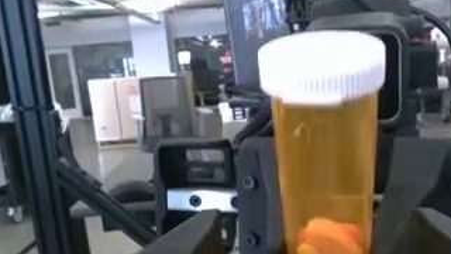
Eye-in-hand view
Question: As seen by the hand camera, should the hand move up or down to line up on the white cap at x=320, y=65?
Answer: up

